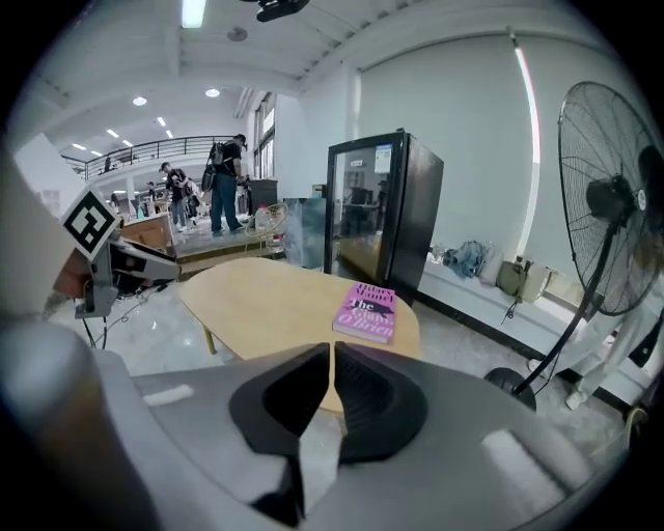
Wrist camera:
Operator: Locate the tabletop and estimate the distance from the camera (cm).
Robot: x=259, y=296, 55.7 cm
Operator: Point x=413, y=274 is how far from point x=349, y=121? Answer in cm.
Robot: 184.4 cm
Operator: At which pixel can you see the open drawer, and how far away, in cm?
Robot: not visible
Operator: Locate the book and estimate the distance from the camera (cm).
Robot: x=365, y=311, 45.9 cm
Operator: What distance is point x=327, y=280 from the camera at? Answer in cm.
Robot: 68.9 cm
